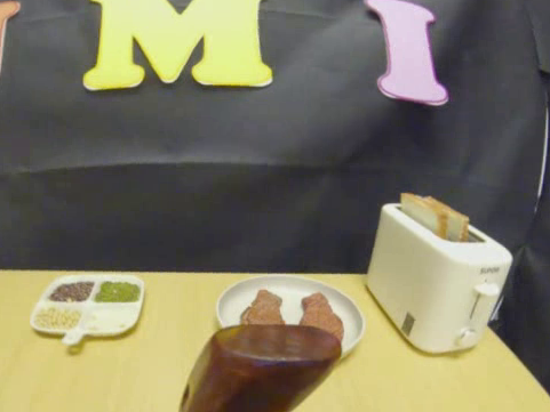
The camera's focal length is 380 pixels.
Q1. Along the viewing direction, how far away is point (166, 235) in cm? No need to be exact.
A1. 71

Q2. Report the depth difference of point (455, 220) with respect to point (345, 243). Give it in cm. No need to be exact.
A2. -31

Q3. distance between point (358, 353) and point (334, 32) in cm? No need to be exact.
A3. 69

